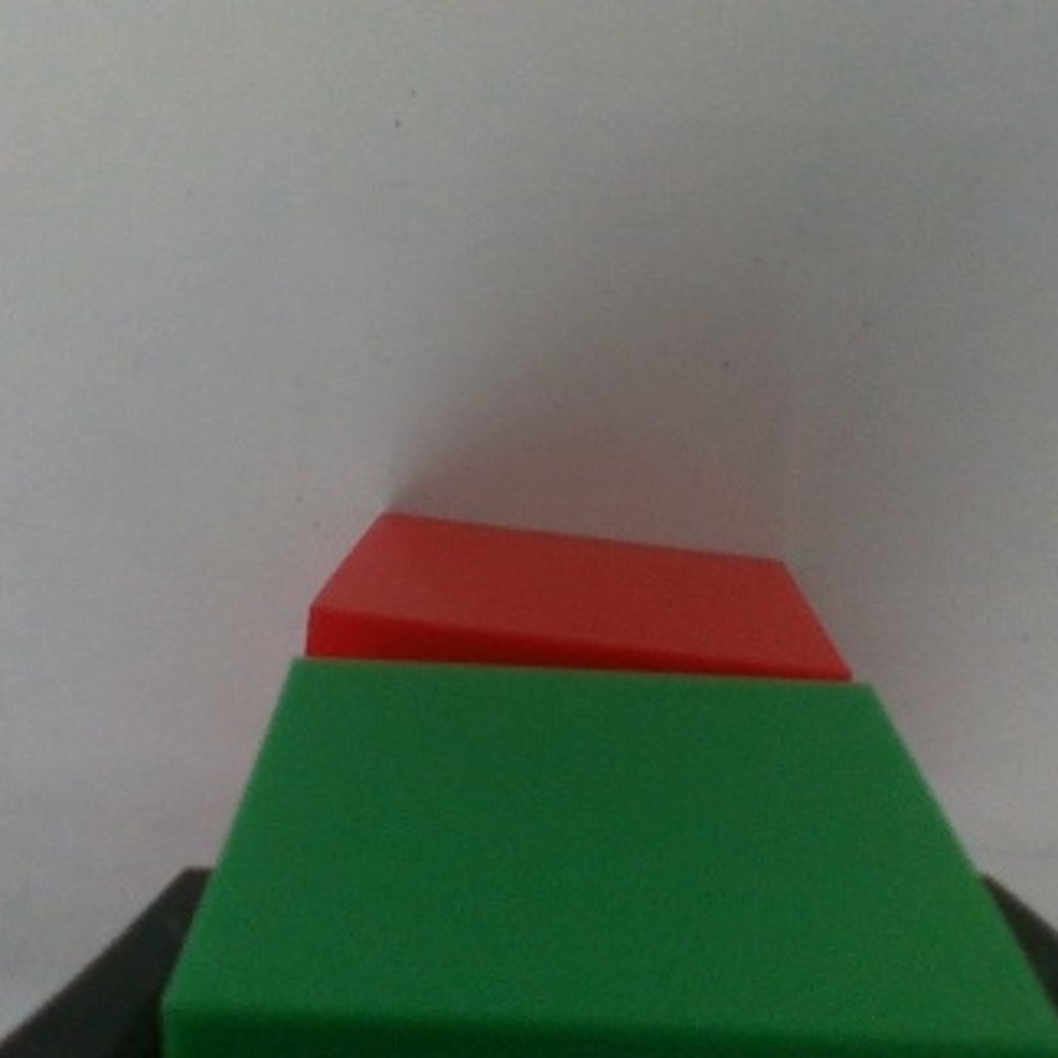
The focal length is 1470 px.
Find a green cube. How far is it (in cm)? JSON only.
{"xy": [605, 915], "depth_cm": 8.9}
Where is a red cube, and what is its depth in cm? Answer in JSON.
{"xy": [573, 605], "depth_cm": 13.9}
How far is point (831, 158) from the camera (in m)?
0.17
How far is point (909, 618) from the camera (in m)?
0.18
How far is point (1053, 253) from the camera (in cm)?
16.9
